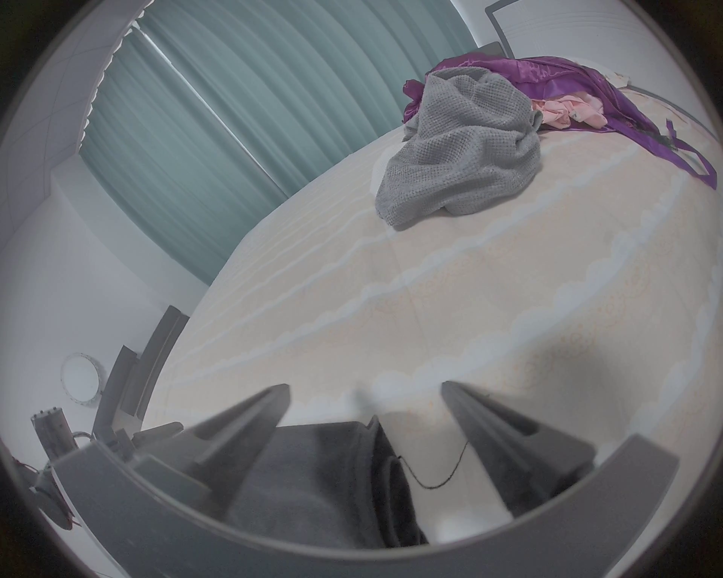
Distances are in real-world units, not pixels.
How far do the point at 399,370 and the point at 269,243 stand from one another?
545mm

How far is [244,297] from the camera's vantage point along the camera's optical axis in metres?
0.362

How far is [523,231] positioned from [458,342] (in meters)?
0.096

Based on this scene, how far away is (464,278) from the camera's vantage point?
0.398ft

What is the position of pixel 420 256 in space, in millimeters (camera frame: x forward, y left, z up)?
(157, -49, 28)

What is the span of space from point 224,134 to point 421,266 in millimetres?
1685

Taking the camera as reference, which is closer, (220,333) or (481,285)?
(481,285)

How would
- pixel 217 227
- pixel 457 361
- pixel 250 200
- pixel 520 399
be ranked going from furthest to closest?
pixel 217 227, pixel 250 200, pixel 457 361, pixel 520 399

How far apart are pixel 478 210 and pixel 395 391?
0.160 m

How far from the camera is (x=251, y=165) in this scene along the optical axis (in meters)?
1.155

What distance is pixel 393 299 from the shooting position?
0.146 meters

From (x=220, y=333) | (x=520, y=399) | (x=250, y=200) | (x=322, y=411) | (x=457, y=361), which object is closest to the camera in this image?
(x=520, y=399)

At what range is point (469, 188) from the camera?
0.136 metres

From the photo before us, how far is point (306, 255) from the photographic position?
30.0cm

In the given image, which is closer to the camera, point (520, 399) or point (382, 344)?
point (520, 399)

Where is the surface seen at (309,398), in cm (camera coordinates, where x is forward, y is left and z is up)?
(13.1, 3.8, -8.0)

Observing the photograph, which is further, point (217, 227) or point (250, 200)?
point (217, 227)

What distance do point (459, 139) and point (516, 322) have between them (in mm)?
145

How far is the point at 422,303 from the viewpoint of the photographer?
12.9 cm

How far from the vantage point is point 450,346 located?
0.101 m

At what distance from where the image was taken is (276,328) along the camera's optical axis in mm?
216

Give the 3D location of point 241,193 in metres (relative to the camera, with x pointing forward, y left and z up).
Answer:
(1.305, 0.949, 0.765)

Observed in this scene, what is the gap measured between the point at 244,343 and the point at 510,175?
352mm
